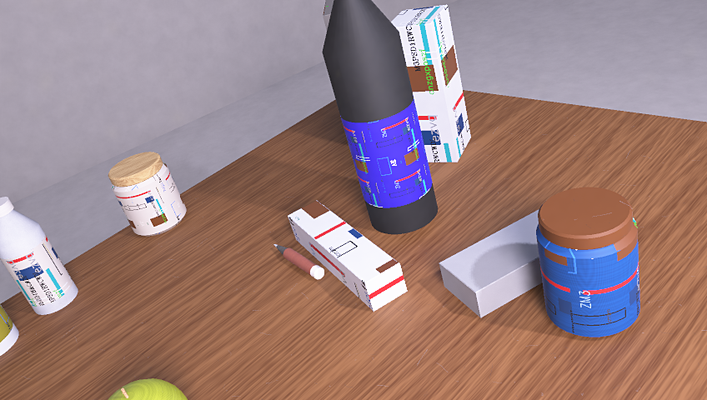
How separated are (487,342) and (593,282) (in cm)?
12.0

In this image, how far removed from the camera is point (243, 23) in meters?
3.115

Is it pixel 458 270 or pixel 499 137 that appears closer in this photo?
pixel 458 270

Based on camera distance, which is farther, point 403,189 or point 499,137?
point 499,137

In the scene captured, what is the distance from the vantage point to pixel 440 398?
22.57 inches

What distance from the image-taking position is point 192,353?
71.0 cm

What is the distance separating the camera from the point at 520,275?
2.122 ft

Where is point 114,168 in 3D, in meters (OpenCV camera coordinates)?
(-0.345, -0.045, 0.943)

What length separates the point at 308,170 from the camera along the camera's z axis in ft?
3.318

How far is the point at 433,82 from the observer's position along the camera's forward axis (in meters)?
0.861

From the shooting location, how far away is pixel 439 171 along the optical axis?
2.981 feet

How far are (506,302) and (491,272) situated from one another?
0.035 m

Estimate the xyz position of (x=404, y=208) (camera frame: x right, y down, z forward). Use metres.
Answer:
(0.062, 0.010, 0.784)

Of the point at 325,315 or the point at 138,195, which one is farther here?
the point at 138,195

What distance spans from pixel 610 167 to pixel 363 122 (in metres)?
0.323

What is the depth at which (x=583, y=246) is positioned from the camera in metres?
0.535

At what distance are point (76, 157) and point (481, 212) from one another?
2.536 meters
